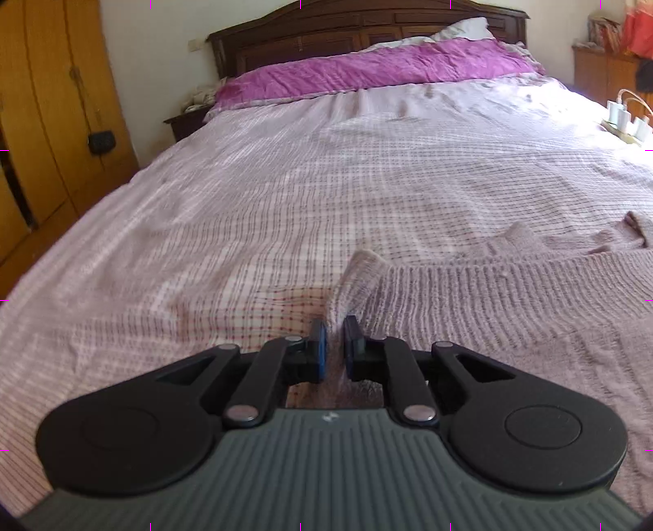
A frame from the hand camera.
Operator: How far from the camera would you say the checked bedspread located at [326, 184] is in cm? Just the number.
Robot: 34.1
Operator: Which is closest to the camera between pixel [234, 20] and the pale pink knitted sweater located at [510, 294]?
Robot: pale pink knitted sweater located at [510, 294]
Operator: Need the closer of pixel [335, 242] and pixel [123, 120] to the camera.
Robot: pixel [335, 242]
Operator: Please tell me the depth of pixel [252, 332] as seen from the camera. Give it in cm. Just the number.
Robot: 17.3
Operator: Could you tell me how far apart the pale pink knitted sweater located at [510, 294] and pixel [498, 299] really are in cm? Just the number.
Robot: 0.9
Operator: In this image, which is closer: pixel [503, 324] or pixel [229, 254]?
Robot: pixel [503, 324]
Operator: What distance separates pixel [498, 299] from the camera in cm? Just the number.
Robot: 14.6
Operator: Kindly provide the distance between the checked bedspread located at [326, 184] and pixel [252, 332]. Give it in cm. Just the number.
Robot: 21.4
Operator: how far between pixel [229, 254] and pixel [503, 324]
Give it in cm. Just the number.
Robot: 21.1
